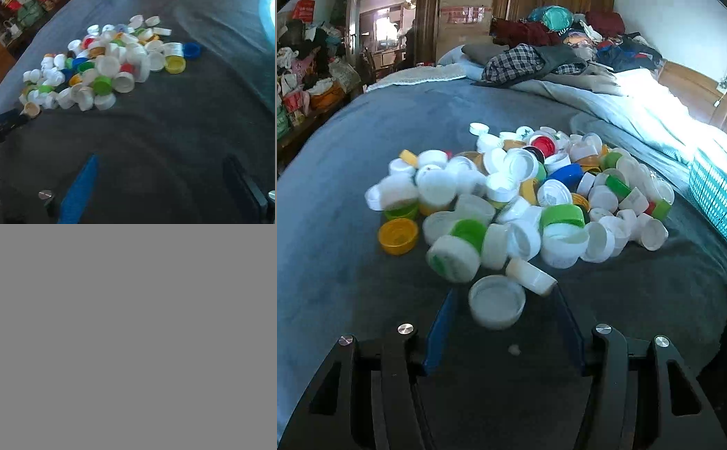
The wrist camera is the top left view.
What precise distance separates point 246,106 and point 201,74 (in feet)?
0.288

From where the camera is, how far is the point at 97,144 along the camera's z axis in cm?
26.6

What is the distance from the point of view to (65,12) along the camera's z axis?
72.9 centimetres

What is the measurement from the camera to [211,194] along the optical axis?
7.12 inches

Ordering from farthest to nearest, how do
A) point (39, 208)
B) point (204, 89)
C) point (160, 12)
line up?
1. point (160, 12)
2. point (204, 89)
3. point (39, 208)

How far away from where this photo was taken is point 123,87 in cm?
29.4

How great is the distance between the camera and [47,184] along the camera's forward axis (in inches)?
10.12

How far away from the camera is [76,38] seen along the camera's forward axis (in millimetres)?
510

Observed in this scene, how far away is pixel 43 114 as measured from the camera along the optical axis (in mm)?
353

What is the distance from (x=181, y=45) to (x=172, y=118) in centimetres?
13.4

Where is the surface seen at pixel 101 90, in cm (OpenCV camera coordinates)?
(-5.5, -3.2, 29.0)

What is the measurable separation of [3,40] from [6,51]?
22.3 cm

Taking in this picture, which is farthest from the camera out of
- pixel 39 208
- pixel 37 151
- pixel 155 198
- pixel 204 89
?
pixel 37 151

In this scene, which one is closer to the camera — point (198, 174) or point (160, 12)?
point (198, 174)

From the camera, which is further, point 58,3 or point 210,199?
point 58,3

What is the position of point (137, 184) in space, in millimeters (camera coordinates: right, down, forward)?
(-1, 84, 216)

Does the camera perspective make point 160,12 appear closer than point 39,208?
No

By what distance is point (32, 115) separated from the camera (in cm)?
36.0

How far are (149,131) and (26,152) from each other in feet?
0.782

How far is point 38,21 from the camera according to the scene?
133.4 cm

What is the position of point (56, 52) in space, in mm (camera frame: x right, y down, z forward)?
(-237, -167, 508)

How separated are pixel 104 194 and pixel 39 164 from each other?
13.9cm

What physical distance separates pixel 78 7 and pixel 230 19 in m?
0.639
